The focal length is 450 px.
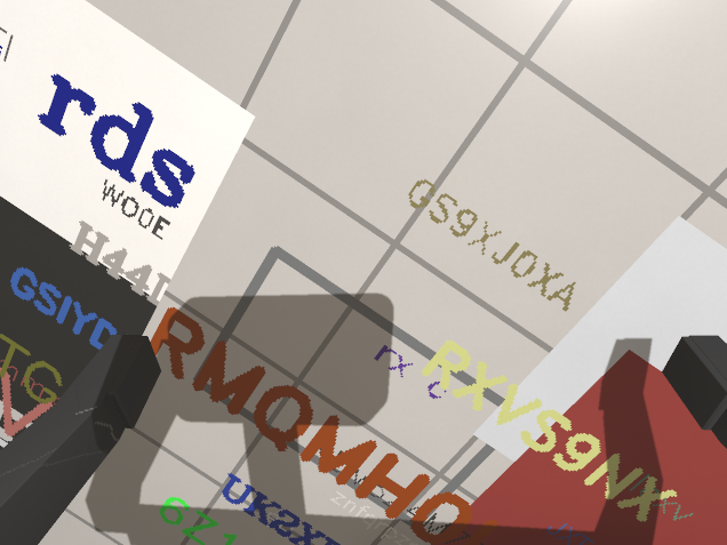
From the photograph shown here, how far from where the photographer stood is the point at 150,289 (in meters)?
0.129

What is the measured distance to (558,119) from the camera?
0.100 meters

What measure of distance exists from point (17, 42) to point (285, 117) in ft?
0.237

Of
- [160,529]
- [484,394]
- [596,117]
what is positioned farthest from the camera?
[160,529]

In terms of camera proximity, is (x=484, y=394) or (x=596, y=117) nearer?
(x=596, y=117)

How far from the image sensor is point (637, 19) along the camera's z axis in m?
0.092

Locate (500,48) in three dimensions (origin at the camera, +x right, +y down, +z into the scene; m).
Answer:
(0.030, -0.049, 0.097)

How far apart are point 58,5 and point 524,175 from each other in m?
0.120

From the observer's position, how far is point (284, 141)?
11.0cm

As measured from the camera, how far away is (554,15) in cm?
9.4

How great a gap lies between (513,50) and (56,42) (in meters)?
0.111

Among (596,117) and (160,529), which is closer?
(596,117)

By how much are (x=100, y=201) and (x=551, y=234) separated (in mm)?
119

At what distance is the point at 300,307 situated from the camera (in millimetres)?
123

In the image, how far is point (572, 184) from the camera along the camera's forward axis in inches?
4.06

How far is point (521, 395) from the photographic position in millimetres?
120

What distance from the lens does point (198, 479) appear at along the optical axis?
147 millimetres

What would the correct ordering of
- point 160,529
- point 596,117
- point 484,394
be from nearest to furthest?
1. point 596,117
2. point 484,394
3. point 160,529

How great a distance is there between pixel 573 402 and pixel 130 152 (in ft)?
0.439

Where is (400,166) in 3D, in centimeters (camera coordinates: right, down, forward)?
(0.9, -2.6, 10.8)

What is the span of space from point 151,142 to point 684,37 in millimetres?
124

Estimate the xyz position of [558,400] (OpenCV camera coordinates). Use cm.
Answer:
(5.2, 3.4, 11.9)

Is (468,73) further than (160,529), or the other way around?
(160,529)
